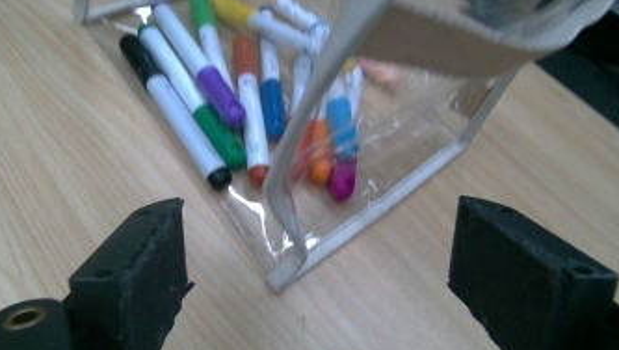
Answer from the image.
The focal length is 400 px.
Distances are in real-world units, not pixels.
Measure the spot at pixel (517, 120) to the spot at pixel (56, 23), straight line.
about 386 millimeters
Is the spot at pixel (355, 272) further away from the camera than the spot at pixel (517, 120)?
no
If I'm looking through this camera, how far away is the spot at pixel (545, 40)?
about 134 millimeters
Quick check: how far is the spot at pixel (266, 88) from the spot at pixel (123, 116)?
about 97 millimeters
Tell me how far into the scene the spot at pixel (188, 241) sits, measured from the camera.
about 223 millimeters
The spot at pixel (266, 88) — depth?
about 285 millimeters
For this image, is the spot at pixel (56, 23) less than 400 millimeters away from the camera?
yes
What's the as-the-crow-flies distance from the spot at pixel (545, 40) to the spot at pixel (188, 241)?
about 186 millimeters
